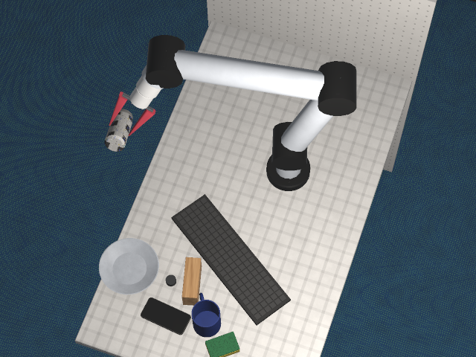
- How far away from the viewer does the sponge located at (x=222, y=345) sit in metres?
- 3.44 m
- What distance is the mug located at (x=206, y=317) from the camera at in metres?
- 3.50 m
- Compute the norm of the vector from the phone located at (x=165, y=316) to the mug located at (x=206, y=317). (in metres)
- 0.12 m
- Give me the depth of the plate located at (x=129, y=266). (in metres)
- 3.57 m
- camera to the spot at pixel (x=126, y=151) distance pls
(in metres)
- 4.52 m
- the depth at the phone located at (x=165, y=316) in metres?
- 3.50 m
